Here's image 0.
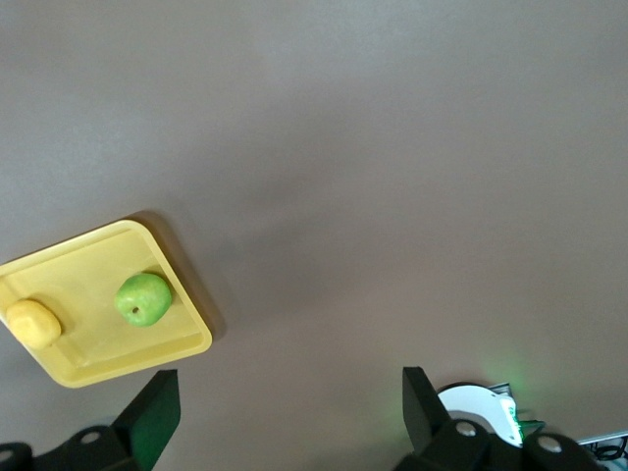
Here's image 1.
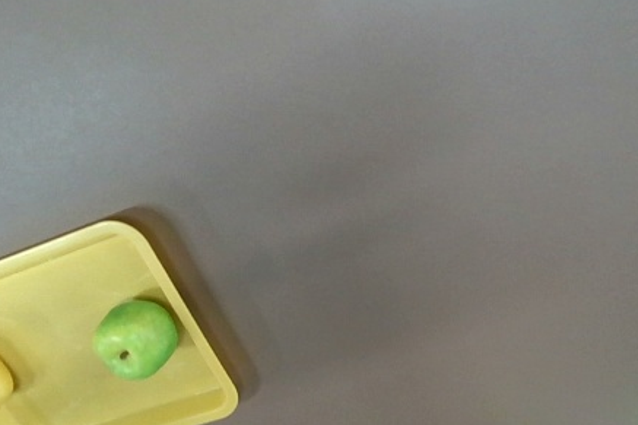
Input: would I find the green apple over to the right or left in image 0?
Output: left
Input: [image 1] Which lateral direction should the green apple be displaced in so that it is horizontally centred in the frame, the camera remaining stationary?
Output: right
